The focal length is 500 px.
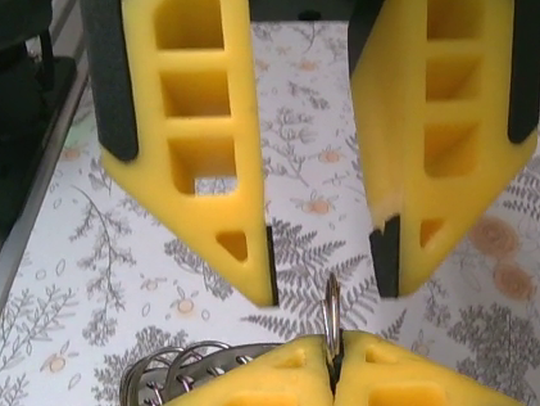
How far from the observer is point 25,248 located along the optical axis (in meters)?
0.337

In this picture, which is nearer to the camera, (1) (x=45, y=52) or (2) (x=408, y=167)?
(2) (x=408, y=167)

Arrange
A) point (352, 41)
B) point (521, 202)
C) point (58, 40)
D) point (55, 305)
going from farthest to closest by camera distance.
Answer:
point (58, 40) → point (521, 202) → point (55, 305) → point (352, 41)

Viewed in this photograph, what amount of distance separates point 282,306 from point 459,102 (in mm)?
243

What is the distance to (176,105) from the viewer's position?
92 mm

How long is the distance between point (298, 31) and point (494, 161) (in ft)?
1.655

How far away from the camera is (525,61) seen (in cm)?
8.4

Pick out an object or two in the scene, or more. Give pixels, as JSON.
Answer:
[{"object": "thin keyring", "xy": [331, 305]}]

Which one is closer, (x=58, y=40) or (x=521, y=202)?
(x=521, y=202)

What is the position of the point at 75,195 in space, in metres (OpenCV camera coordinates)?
(-0.136, -0.006, 0.369)

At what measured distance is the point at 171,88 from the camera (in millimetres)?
87

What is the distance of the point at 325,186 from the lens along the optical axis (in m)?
0.387

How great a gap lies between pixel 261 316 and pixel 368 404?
0.796 ft

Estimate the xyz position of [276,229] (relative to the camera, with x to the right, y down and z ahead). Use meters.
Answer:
(0.005, 0.018, 0.355)

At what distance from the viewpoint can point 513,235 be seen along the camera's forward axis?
14.21 inches

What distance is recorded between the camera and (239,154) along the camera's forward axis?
0.085 metres

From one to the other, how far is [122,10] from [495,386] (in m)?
0.287

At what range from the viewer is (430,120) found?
86 mm
